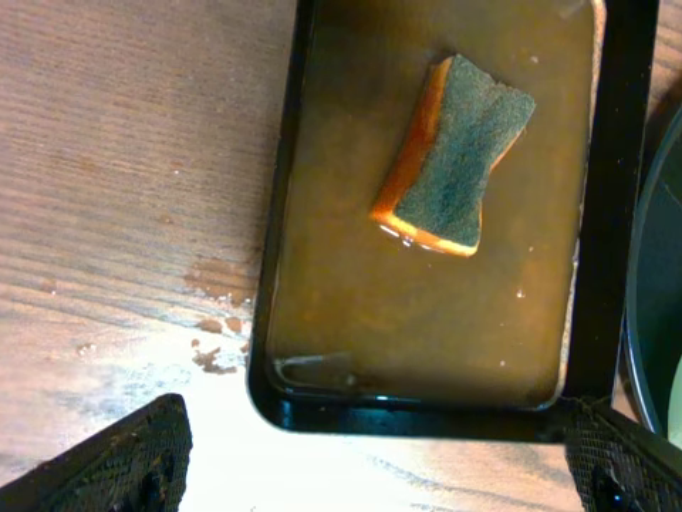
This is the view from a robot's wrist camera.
Query: Should the camera swing left or right to carry the green-and-orange sponge at (453, 152) away from the centre of the view?
1: right
2: left
Result: 2: left
Query: Suppose the robot wants the green-and-orange sponge at (453, 152) to leave its view as fast as possible. Should it rotate the camera left or right?
1: right
2: left
Result: 2: left
